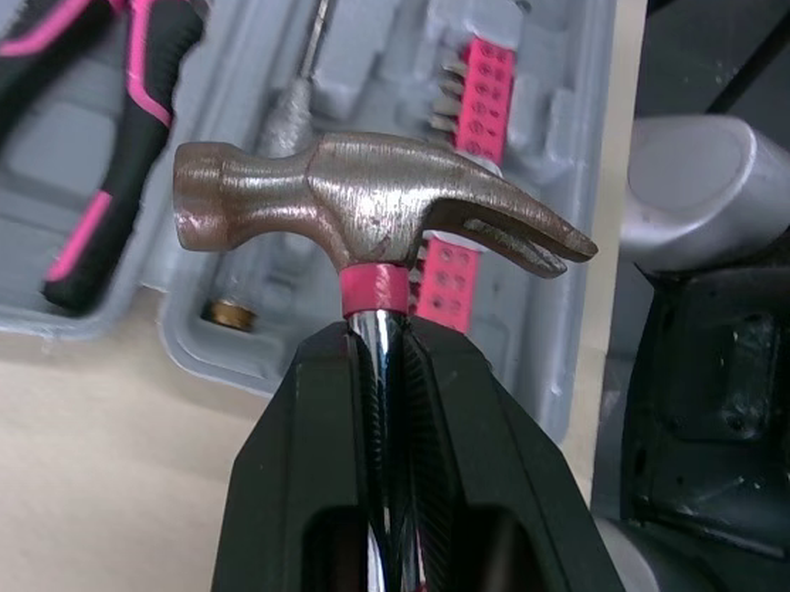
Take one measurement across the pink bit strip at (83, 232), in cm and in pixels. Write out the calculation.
Actual size ≈ 2.8 cm
Endpoints: (53, 282), (108, 193)
Size in the image = √((108 − 53)² + (282 − 193)²) = 105 px
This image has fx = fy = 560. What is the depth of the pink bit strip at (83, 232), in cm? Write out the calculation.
Distance from the camera = focal length × actual size / size in the image = 560 × 2.8 / 105 = 14.9 cm
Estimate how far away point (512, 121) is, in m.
0.19
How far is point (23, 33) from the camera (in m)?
0.16
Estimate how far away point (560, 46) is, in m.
0.21
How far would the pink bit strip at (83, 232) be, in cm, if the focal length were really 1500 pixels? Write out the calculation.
Distance from the camera = focal length × actual size / size in the image = 1500 × 2.8 / 105 = 40.0 cm
